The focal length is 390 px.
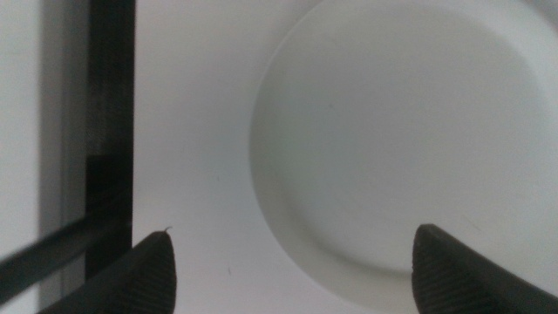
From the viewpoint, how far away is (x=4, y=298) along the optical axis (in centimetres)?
17.3

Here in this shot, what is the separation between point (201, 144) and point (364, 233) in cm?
10.8

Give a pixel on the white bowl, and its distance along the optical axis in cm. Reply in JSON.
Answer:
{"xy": [410, 149], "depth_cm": 22.4}

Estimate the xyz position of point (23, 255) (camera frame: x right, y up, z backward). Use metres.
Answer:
(-0.123, -0.046, -0.186)

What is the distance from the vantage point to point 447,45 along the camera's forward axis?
8.54 inches

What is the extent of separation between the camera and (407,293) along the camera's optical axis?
23.2 centimetres

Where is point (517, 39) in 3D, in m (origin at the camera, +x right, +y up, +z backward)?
(0.124, 0.063, -0.210)

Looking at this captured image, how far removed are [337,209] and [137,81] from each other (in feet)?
0.446

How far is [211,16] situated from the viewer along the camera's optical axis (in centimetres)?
22.0

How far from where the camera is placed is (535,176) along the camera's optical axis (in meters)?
0.223

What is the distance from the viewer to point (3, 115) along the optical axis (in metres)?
0.229

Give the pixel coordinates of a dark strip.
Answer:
[110,131]

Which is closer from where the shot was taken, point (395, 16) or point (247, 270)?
point (395, 16)

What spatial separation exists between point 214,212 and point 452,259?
0.160 m

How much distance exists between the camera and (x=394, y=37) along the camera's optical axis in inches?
8.52

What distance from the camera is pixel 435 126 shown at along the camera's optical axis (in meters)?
0.223

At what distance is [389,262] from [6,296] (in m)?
0.194
